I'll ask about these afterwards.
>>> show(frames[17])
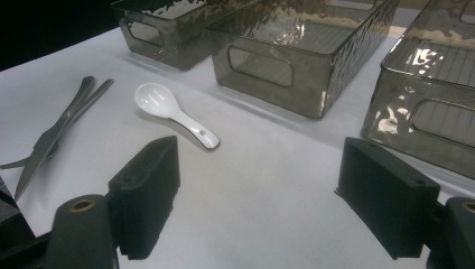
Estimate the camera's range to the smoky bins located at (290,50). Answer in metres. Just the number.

0.226

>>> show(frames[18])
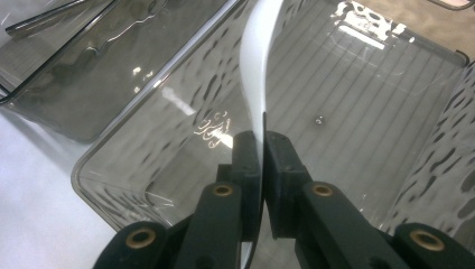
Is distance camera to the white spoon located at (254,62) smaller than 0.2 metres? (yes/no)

yes

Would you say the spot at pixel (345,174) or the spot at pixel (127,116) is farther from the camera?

spot at pixel (345,174)

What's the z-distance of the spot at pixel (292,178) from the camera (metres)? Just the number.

0.072

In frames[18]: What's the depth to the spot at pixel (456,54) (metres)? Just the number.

0.210

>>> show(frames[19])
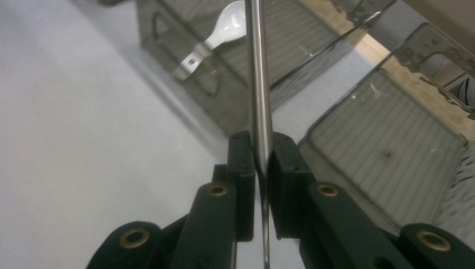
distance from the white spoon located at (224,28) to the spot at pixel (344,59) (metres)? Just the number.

0.172

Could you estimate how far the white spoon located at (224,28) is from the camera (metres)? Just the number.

0.278

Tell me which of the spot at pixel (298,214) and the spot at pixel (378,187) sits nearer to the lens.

spot at pixel (298,214)

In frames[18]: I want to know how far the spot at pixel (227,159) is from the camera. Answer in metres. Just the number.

0.186

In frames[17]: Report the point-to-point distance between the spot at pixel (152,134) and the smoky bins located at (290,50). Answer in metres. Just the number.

0.170

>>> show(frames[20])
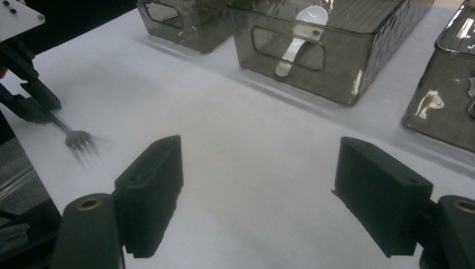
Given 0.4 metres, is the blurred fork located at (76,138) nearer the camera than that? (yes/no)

yes

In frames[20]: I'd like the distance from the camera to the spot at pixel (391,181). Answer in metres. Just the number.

0.070

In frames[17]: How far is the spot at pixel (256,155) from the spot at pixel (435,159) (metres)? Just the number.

0.153

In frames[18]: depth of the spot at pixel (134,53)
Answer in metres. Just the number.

0.178

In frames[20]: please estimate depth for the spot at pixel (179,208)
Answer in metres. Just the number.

0.197

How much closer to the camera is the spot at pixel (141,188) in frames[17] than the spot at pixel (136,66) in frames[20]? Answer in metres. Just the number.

0.290

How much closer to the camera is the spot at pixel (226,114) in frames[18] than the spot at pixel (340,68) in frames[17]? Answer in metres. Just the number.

0.044

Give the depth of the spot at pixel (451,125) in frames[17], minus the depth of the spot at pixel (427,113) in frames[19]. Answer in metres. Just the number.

-0.103

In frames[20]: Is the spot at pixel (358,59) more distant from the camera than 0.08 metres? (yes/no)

yes

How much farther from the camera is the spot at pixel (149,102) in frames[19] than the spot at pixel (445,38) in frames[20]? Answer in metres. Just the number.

0.057

